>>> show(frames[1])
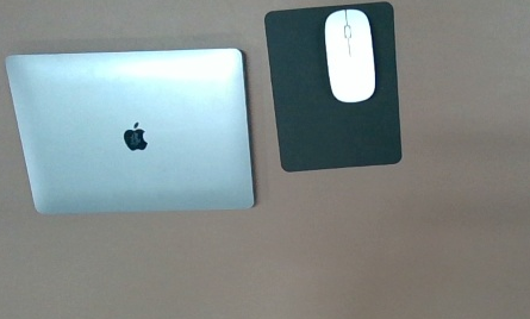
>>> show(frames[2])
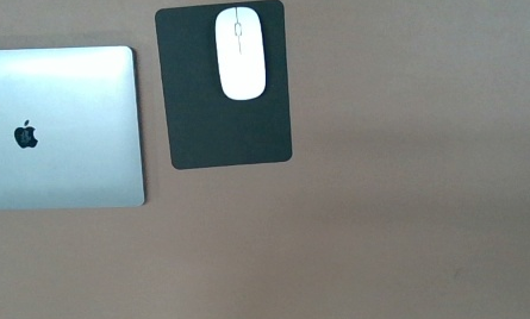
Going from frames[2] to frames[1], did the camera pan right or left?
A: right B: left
B
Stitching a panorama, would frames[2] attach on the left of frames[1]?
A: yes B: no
B
